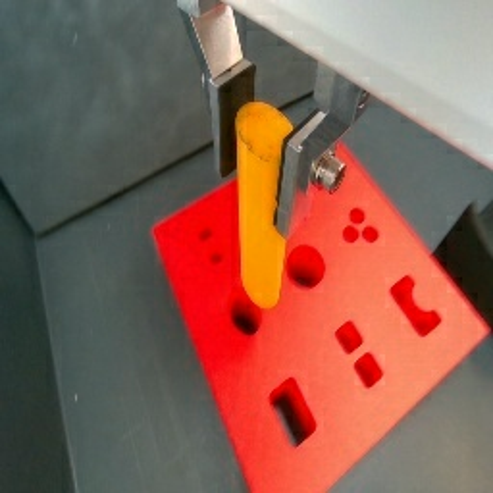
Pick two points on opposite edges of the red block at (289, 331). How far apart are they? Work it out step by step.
Actual span ~ 23.3 cm
Endpoints: (203, 366), (441, 271)
Span in the image = sqrt((441 - 203)**2 + (366 - 271)**2) = 256 px
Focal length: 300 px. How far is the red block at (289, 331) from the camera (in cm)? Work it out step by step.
Distance from the camera = focal length * actual span / span in the image = 300 * 23.3 / 256 = 27.3 cm
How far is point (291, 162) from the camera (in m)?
0.109
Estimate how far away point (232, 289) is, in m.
0.283
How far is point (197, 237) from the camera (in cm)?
30.7
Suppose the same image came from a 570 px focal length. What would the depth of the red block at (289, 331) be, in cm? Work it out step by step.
Distance from the camera = focal length * actual span / span in the image = 570 * 23.3 / 256 = 51.9 cm
